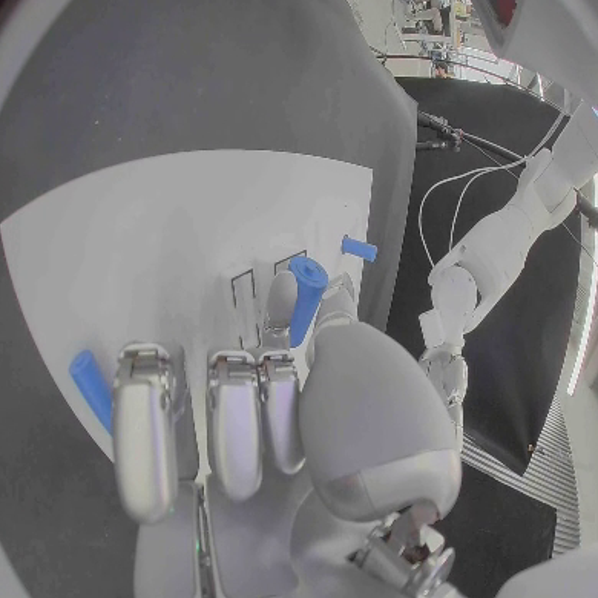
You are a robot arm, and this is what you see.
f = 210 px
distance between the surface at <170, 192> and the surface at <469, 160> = 0.976 meters
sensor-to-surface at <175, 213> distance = 0.103 meters
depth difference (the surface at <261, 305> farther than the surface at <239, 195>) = 0.025 meters
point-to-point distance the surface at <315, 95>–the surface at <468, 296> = 0.294 meters
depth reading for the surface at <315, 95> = 0.167 meters
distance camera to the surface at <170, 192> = 0.098 meters
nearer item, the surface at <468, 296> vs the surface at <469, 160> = the surface at <468, 296>
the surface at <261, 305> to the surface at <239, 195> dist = 0.067 meters
